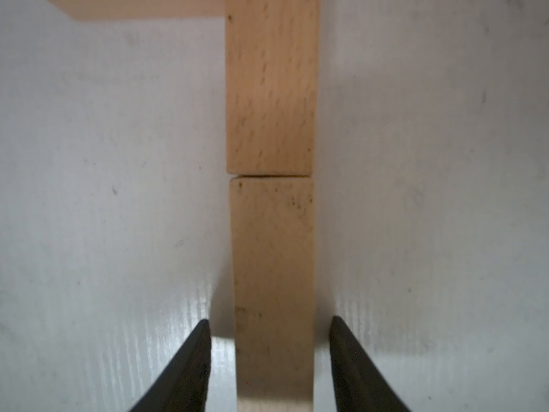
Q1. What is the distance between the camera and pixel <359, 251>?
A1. about 9.9cm

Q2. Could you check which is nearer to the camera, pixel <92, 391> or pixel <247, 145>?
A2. pixel <247, 145>

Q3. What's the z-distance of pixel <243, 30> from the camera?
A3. about 6.9cm

